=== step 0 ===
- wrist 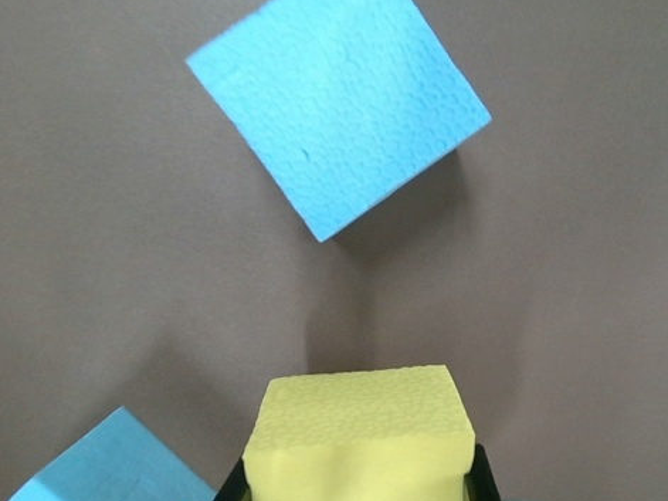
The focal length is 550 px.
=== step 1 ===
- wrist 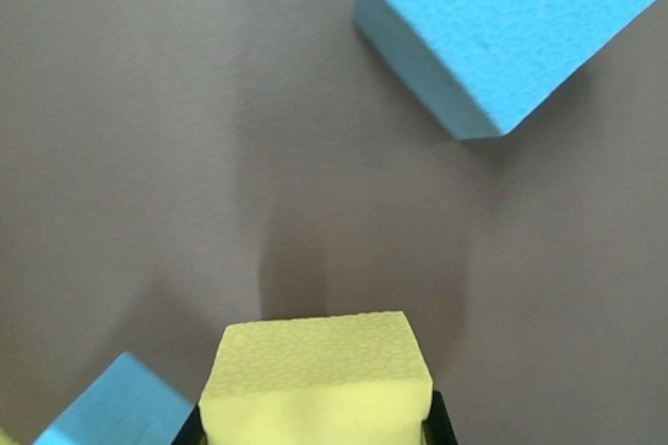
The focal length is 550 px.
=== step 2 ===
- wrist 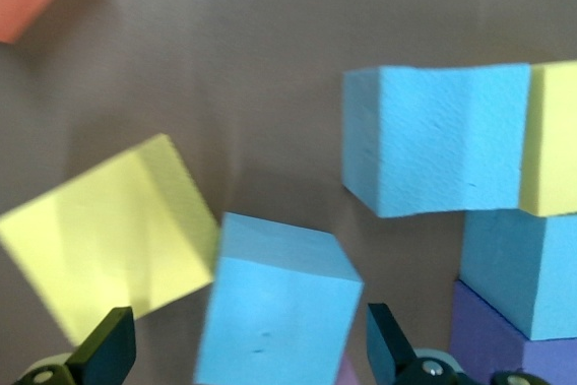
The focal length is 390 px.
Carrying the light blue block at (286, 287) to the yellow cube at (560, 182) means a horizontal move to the right in the frame.
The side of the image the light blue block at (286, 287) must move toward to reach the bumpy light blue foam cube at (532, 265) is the right.
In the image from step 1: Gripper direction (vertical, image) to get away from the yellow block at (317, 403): down.
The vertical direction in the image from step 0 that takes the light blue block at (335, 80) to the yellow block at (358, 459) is down.
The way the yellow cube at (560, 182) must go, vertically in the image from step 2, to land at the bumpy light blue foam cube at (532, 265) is down.
